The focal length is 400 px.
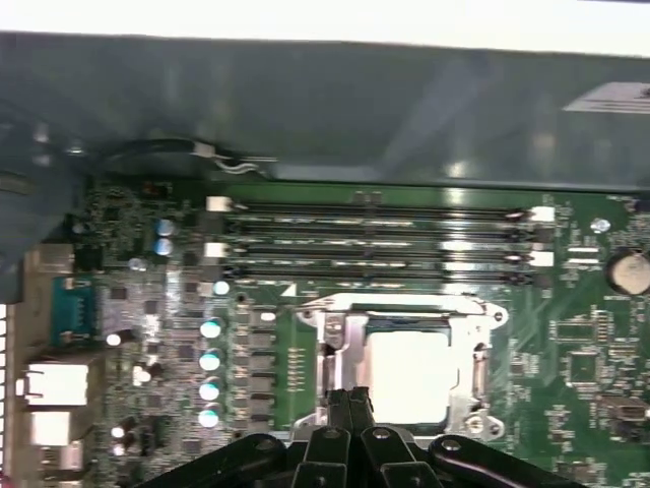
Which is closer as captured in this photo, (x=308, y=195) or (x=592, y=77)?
(x=592, y=77)

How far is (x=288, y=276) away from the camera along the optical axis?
7.72 inches

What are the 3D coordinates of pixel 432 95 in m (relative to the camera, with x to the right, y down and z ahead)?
(0.026, -0.036, 0.094)

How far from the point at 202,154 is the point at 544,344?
185 millimetres

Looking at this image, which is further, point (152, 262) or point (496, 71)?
point (152, 262)

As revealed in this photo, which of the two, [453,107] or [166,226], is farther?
[166,226]

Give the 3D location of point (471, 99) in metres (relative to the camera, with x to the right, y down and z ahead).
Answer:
(0.035, -0.036, 0.095)

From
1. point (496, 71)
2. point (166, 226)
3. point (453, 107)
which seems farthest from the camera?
point (166, 226)

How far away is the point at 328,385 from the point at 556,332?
11.8 centimetres

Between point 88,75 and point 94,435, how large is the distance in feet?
0.562

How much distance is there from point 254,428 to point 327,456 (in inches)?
4.22

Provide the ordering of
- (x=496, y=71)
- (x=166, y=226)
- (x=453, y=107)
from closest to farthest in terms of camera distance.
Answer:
(x=496, y=71), (x=453, y=107), (x=166, y=226)

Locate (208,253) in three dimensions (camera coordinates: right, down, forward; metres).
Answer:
(-0.051, 0.002, 0.178)

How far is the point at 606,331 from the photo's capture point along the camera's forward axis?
20.3cm

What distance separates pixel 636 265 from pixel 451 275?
93 mm

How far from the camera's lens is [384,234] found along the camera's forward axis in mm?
197

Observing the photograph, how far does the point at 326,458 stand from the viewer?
0.096m

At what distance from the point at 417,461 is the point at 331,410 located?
43 millimetres

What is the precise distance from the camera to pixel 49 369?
0.532 feet

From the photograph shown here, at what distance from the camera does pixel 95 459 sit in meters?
0.190

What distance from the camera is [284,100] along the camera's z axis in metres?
0.103

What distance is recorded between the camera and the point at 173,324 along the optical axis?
19.4 cm

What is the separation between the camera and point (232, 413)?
19.5 cm
